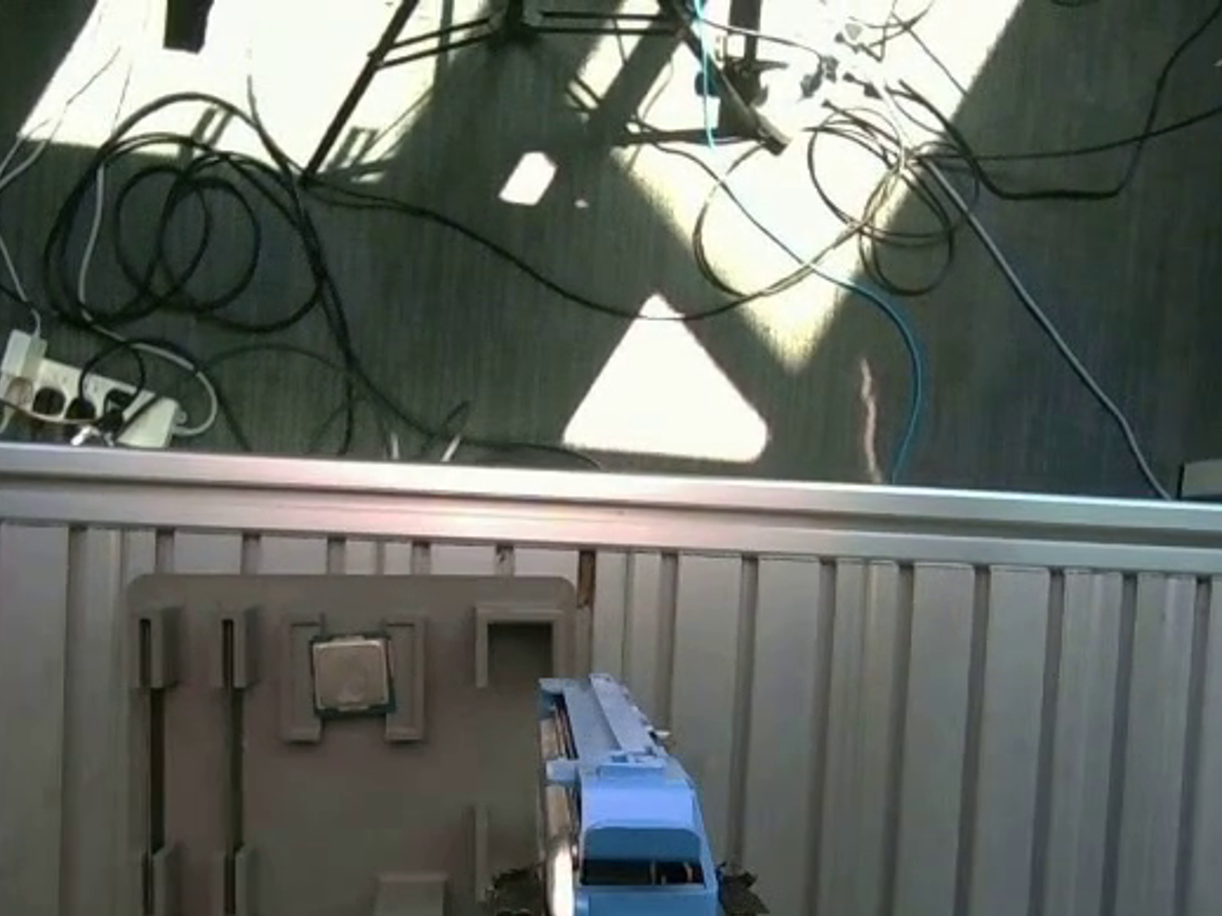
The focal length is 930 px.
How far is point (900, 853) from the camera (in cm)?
46.4
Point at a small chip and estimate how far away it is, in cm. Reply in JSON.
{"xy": [352, 665], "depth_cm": 42.1}
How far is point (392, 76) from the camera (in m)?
1.23
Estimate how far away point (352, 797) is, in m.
0.43
